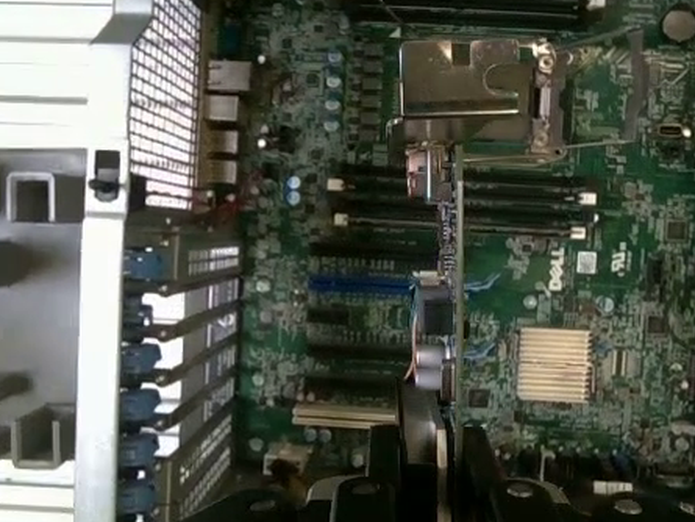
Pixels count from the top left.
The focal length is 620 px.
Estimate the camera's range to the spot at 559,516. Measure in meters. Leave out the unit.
0.096
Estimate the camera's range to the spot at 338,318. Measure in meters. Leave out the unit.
0.378
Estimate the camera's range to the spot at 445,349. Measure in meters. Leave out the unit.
0.148
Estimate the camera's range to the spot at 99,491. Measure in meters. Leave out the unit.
0.240
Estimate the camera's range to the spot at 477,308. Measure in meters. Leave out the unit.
0.371
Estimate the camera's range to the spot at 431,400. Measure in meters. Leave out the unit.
0.146
